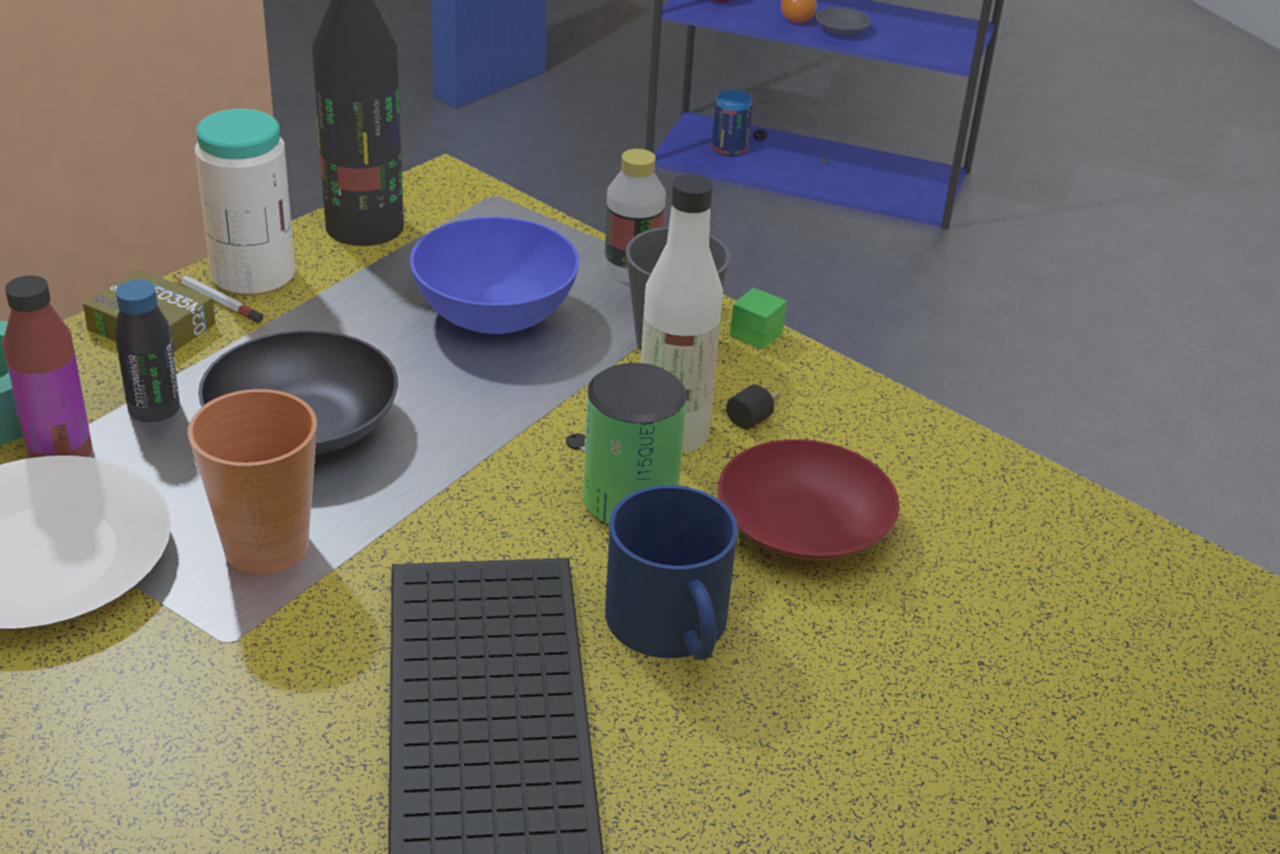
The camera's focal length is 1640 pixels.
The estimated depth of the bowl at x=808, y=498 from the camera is 4.2 ft.
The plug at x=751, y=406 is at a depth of 4.4 ft.
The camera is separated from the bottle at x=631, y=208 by 4.9 ft.
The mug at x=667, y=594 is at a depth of 3.6 ft.
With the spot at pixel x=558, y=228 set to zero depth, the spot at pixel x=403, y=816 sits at -2.0 ft.
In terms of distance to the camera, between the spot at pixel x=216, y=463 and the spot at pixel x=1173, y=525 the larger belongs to the spot at pixel x=1173, y=525.
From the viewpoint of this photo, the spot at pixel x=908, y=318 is 9.4 ft away.
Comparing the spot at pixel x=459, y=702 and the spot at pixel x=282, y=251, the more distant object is the spot at pixel x=282, y=251.
